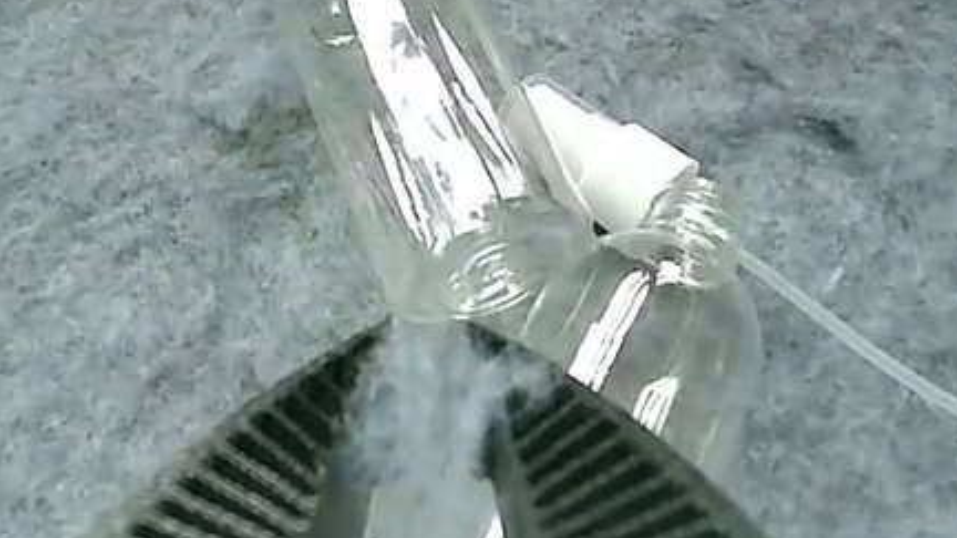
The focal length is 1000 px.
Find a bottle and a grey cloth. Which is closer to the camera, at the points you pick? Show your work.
Bottle: at (468, 218), depth ≈ 17.4 cm
Grey cloth: at (49, 229), depth ≈ 21.3 cm
Compare the depths: 17.4 < 21.3
Closer to the camera: bottle
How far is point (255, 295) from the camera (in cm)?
20.7
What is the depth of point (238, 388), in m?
0.196
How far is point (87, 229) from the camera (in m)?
0.213
